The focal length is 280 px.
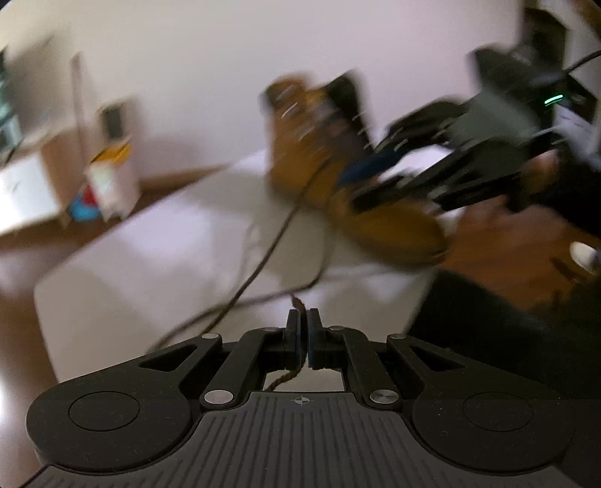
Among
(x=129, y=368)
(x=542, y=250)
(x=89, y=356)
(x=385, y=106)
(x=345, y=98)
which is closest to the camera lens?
(x=129, y=368)

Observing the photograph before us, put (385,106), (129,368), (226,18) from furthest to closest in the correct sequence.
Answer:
(385,106)
(226,18)
(129,368)

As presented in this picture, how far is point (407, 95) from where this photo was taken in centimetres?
170.3

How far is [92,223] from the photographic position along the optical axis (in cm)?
146.8

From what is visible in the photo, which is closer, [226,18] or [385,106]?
[226,18]

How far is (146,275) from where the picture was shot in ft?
0.941

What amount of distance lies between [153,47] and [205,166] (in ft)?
2.927

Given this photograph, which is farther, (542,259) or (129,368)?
(542,259)

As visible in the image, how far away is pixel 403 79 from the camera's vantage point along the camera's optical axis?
1611mm

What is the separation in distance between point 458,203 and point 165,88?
5.779 feet

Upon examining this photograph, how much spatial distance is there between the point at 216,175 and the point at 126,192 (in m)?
1.412

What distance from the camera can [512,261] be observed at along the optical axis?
1264 millimetres

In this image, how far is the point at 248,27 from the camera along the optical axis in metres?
1.225

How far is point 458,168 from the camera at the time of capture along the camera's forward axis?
0.190 metres

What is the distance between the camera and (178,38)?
116.3cm

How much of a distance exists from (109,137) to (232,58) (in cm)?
91.7

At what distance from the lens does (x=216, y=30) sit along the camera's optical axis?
1195mm

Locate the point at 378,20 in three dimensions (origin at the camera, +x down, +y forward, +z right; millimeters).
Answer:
(-1452, 1298, 481)

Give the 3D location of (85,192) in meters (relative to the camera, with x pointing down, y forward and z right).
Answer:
(-0.389, 1.484, -1.487)

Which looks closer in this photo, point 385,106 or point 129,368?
point 129,368

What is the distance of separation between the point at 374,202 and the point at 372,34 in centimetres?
179.5

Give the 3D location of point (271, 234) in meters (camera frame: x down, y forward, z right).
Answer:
(-0.019, 0.342, -0.037)

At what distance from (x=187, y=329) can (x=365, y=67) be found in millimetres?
1870
